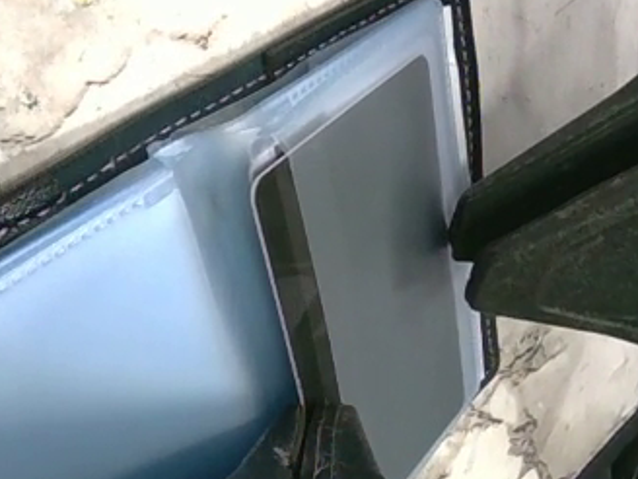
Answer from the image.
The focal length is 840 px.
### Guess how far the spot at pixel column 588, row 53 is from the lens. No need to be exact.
About 25 cm

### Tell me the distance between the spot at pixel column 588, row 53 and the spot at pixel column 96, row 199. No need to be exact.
About 18 cm

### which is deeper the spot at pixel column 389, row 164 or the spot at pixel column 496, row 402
The spot at pixel column 496, row 402

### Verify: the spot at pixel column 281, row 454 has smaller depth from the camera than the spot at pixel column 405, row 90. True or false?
True

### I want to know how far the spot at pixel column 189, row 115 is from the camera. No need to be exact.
About 13 cm

